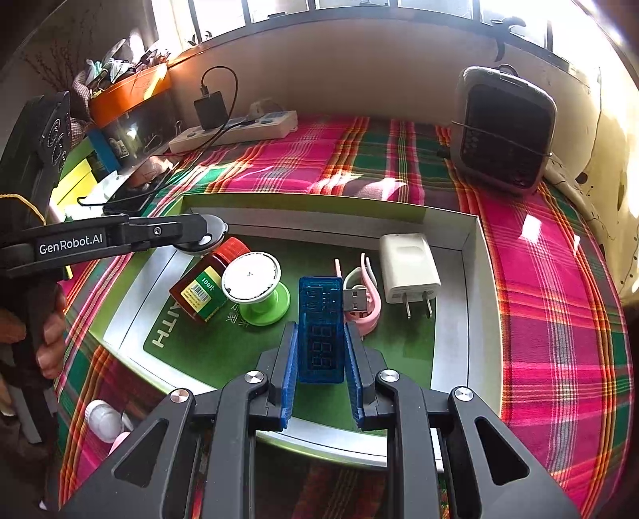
Prompt: depth of the white charger at [407, 264]
A) 21.4 cm
B) 53.0 cm
C) 13.6 cm
D) 33.7 cm
Response: C

Prompt: depth of the red-capped brown bottle at [200, 292]
A) 14.1 cm
B) 6.9 cm
C) 3.4 cm
Response: A

Prompt: depth of the white-topped green spool at [252, 280]
A) 9.1 cm
B) 12.8 cm
Response: B

Prompt: depth of the shallow green-and-white box at [320, 208]
A) 31.4 cm
B) 16.9 cm
Response: B

Prompt: depth of the grey fan heater at [503, 128]
A) 16.1 cm
B) 8.7 cm
Response: A

